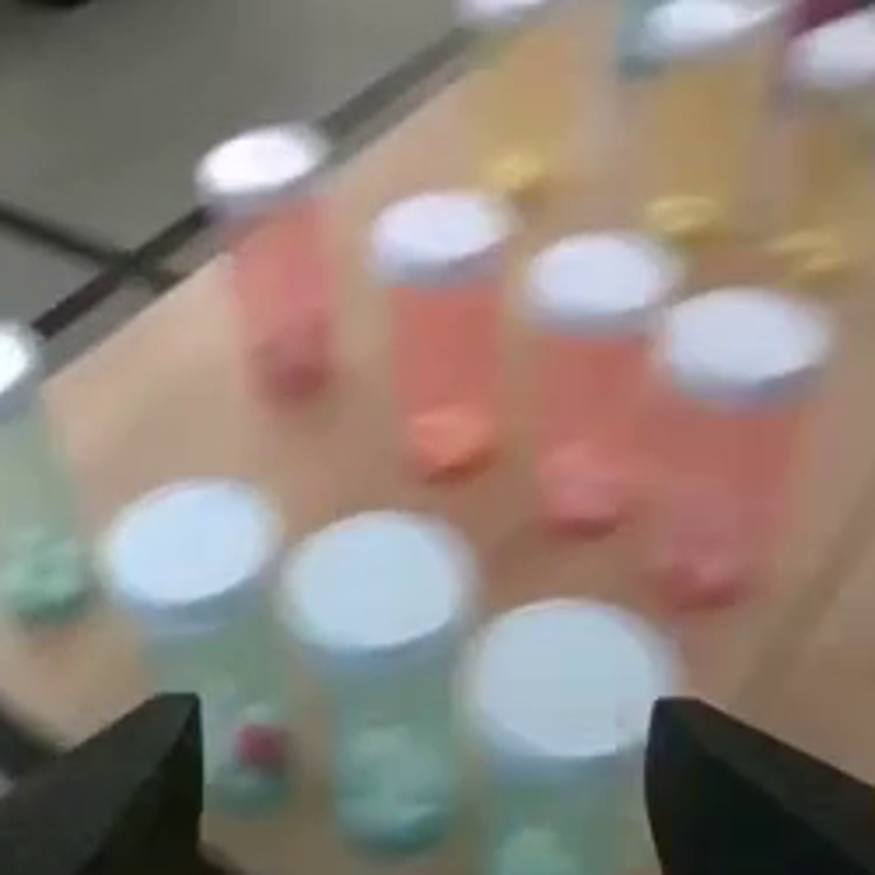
Input: After rotating the photo 90 degrees counterclockwise, is the pale blue-green medicine bottle at pixel (379, 579) higher or lower than the cap at pixel (190, 540)?
Output: higher
Input: In the camera's image, would moving the cap at pixel (190, 540) straight to the left head it toward the pale blue-green medicine bottle at pixel (379, 579)?
Output: no
